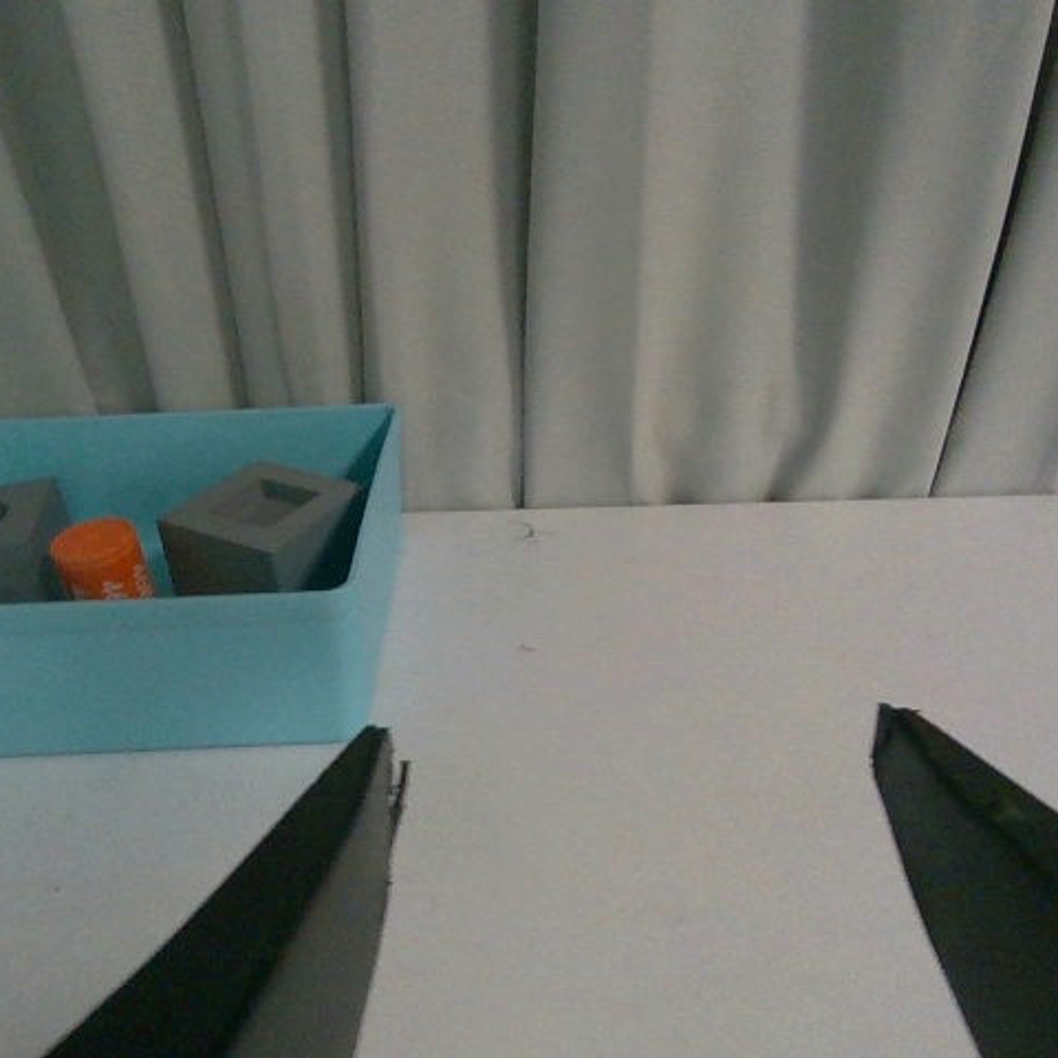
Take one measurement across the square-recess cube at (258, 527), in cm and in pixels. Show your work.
Physical size ≈ 10.9 cm
Opposite edges: (159, 532), (346, 524)
Size in pixels = √((346 - 159)² + (532 - 524)²) = 187 px
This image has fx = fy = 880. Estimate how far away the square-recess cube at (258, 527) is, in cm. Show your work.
Distance = focal length · physical size / size in pixels = 880 · 10.9 / 187 = 51.3 cm
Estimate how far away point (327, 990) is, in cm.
7.8
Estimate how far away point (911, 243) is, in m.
0.569
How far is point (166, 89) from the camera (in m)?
0.526
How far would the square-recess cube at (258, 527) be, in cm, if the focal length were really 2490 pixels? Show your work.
Distance = focal length · physical size / size in pixels = 2490 · 10.9 / 187 = 145.1 cm
